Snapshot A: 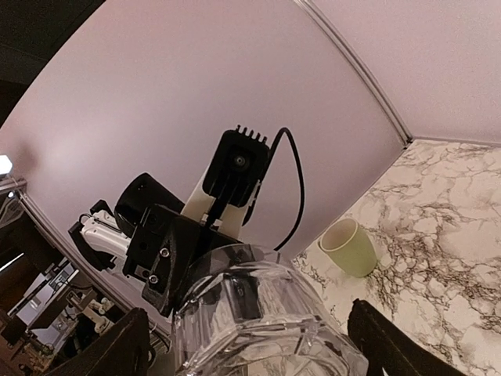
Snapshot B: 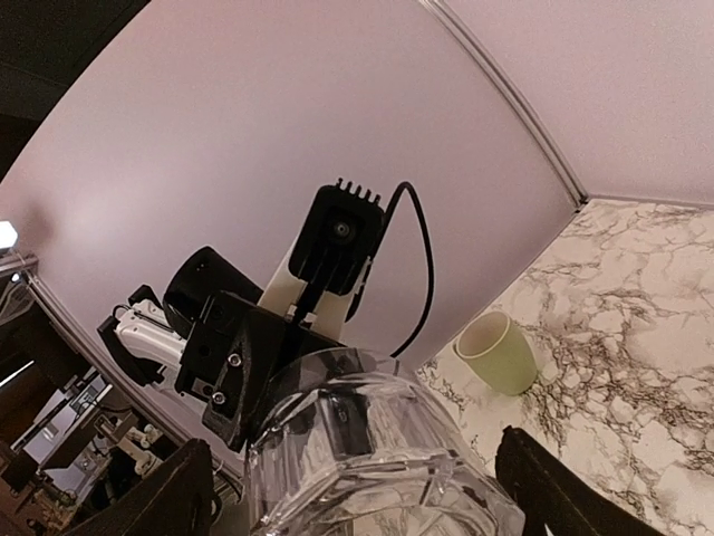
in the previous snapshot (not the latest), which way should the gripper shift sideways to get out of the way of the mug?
Left
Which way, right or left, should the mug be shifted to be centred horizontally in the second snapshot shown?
Left
